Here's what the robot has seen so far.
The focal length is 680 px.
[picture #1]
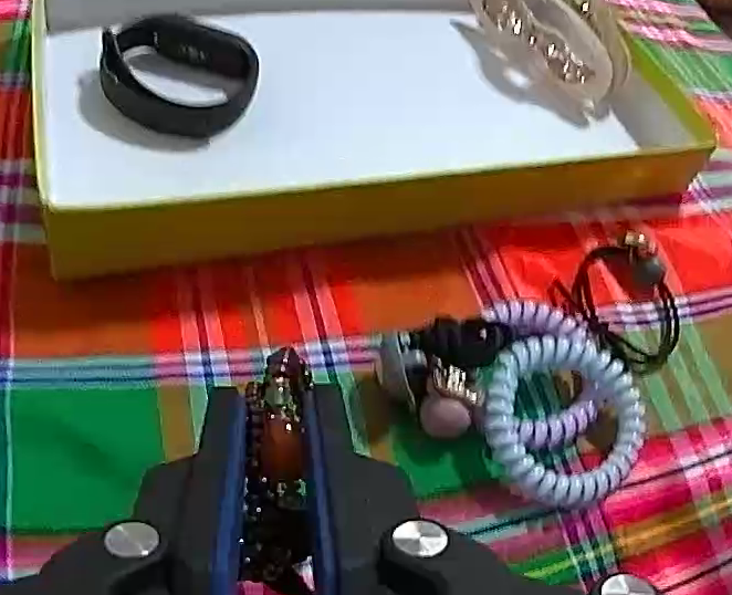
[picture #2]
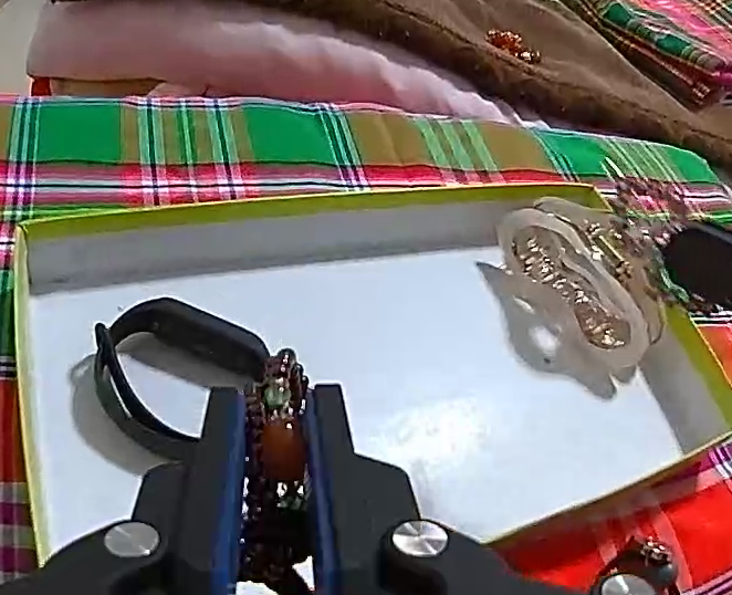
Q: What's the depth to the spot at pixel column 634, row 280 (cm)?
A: About 29.2 cm.
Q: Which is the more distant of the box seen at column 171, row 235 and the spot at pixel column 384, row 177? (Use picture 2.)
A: The spot at pixel column 384, row 177.
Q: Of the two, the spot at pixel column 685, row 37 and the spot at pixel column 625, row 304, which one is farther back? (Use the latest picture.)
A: The spot at pixel column 685, row 37.
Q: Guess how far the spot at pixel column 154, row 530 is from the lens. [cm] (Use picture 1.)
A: About 7.7 cm.
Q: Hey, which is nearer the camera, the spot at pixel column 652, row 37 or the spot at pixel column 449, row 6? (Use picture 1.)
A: The spot at pixel column 449, row 6.
